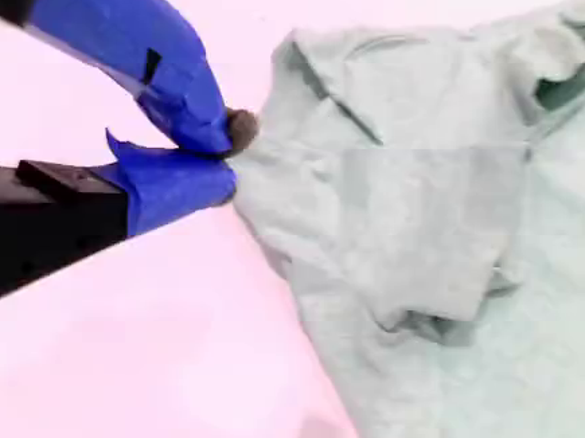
camera-nearest of pixel (472, 280) and pixel (202, 8)	pixel (472, 280)
which farther pixel (412, 49) vs pixel (401, 421)	pixel (412, 49)
pixel (581, 97) depth from viewpoint (cm)	19.8
real distance pixel (517, 109) to pixel (412, 49) (cm)	5.6
camera-to-pixel (517, 109) distance (cm)	20.6
camera range to pixel (451, 231) (cm)	19.4
